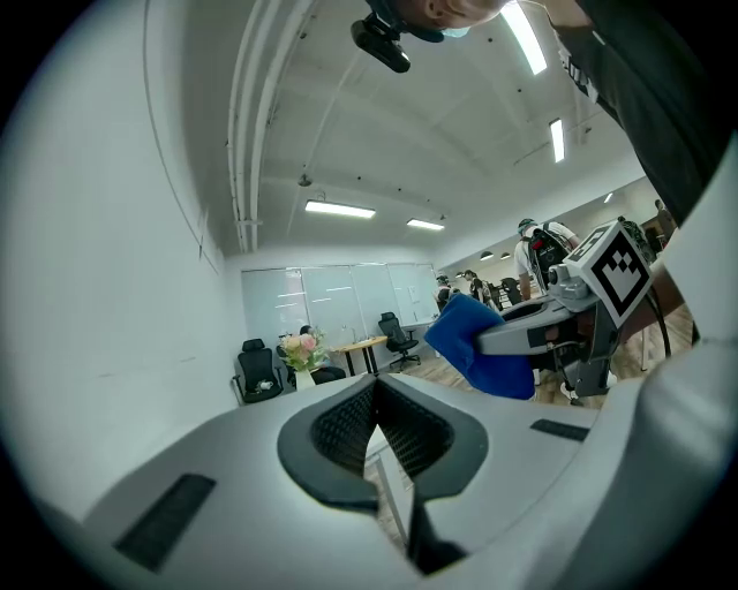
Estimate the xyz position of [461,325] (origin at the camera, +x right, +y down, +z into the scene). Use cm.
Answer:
(9.9, 3.7, 17.8)

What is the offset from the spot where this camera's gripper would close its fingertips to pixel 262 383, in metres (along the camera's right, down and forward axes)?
(-1.486, 1.186, 1.881)

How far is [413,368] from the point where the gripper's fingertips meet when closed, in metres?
3.209

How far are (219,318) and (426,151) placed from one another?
4.150 m

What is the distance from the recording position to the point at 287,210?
9.797ft

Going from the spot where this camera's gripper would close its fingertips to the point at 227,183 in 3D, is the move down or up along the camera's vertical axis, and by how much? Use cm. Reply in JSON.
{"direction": "up", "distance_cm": 155.7}

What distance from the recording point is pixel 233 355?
2119 millimetres

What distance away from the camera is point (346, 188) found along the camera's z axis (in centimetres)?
284.2

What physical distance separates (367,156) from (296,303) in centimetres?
281.7

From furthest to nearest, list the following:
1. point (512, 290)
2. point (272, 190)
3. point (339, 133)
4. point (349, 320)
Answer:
point (349, 320)
point (272, 190)
point (339, 133)
point (512, 290)

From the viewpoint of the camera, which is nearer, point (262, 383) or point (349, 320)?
point (262, 383)

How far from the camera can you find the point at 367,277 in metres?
3.873

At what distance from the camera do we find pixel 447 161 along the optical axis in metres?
2.866

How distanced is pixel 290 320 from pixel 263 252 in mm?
1304

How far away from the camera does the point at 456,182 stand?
11.413 feet

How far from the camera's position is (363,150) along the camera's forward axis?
2.372m

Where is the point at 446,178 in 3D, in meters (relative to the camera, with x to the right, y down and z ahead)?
(1.682, -2.551, 3.319)

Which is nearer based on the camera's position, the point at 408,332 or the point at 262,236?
the point at 262,236

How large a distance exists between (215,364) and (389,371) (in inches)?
105.48

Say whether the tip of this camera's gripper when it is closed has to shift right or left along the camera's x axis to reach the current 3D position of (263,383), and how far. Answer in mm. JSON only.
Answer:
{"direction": "left", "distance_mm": 1479}

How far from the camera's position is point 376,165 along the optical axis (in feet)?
8.963

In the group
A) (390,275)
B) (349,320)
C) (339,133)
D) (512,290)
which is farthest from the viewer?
(390,275)

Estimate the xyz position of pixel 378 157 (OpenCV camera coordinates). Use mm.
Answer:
(128, -2323, 2568)

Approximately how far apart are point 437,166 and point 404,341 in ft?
11.845

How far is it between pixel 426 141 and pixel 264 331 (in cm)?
415.6

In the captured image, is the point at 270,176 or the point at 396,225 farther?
the point at 396,225

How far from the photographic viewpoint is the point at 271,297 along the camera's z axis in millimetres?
2713
